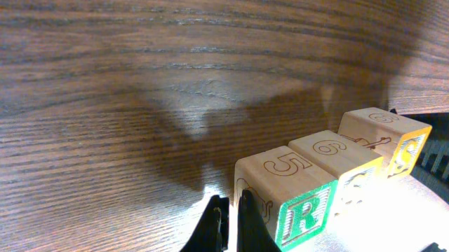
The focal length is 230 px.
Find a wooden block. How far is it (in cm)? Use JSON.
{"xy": [351, 163], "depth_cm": 9.7}
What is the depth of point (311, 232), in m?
0.095
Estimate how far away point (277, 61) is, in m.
0.092
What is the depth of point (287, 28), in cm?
8.9
